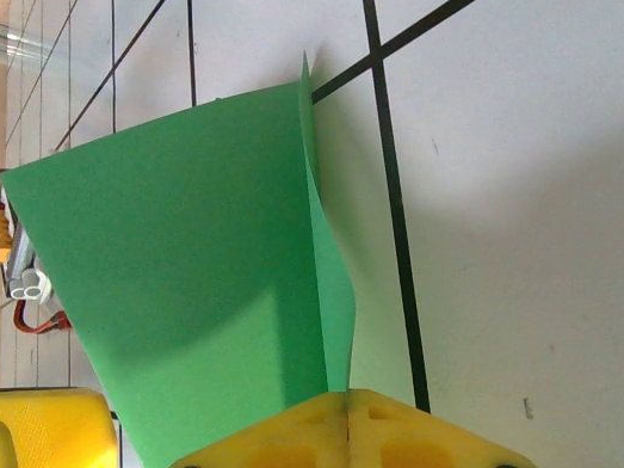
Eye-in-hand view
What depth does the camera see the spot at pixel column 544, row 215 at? 0.086 m
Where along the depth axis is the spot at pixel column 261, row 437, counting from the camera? 0.072 m
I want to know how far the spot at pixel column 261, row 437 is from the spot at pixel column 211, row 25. 0.172 m
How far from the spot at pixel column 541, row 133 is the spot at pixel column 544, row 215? 0.016 m
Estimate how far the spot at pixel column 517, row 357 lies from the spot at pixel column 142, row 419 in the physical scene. 0.084 m
